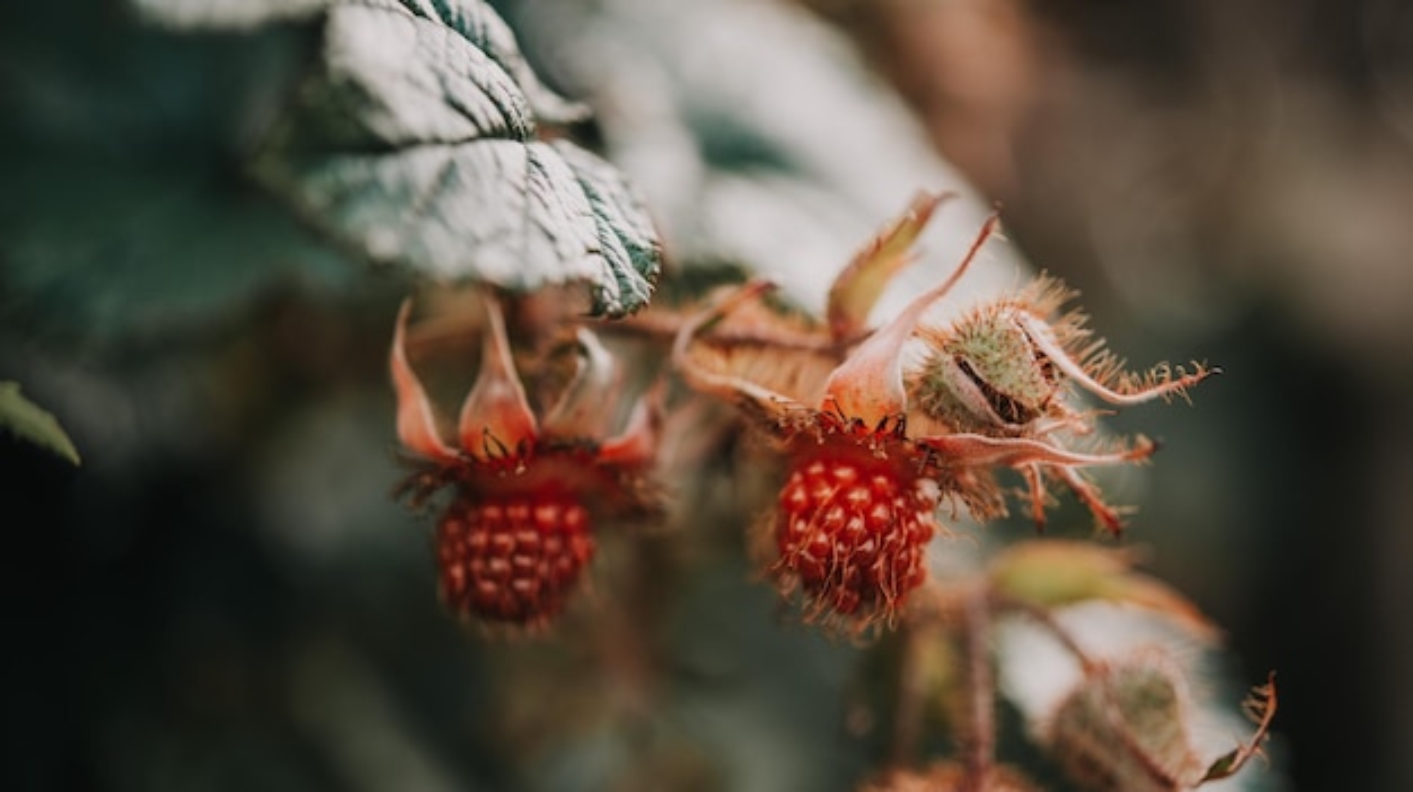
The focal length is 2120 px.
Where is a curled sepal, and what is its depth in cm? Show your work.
Location: (1089, 581)
Edges: (992, 560), (1215, 628)
Span in the image = √((1215 − 992)² + (628 − 560)²) = 233 px
Physical span ≈ 2.0 cm
Depth = focal length × physical span ÷ span in the image = 2120 × 2.0 ÷ 233 = 18.2 cm
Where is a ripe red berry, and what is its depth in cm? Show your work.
Location: (522, 477)
Edges: (497, 303), (511, 626)
Span in the image = √((511 − 497)² + (626 − 303)²) = 323 px
Physical span ≈ 2.5 cm
Depth = focal length × physical span ÷ span in the image = 2120 × 2.5 ÷ 323 = 16.4 cm
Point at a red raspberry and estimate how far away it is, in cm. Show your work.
Location: (854, 535)
Edges: (854, 459), (854, 626)
Span in the image = 626 − 459 = 167 px
Physical span ≈ 1.2 cm
Depth = focal length × physical span ÷ span in the image = 2120 × 1.2 ÷ 167 = 15.2 cm
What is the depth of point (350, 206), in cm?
14.0
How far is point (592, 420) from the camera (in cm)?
16.6
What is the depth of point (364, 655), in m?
0.237
